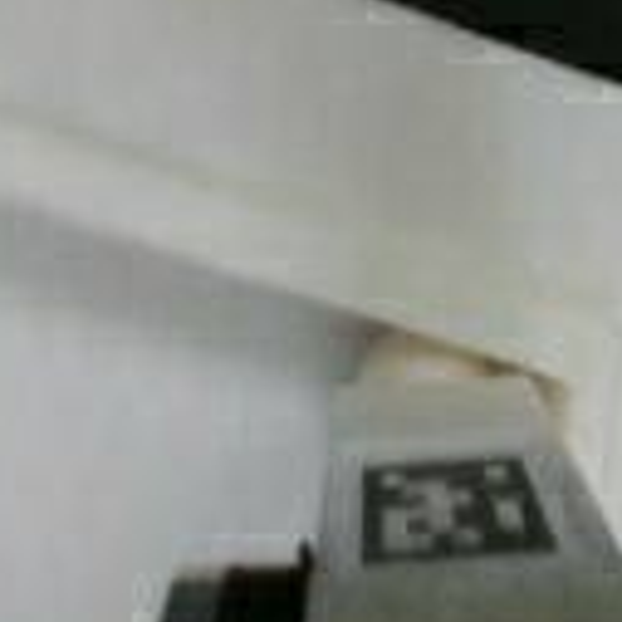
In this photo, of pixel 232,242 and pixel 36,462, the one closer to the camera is pixel 232,242.
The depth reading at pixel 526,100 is 11 cm.
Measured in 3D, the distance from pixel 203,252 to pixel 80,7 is 3 cm.
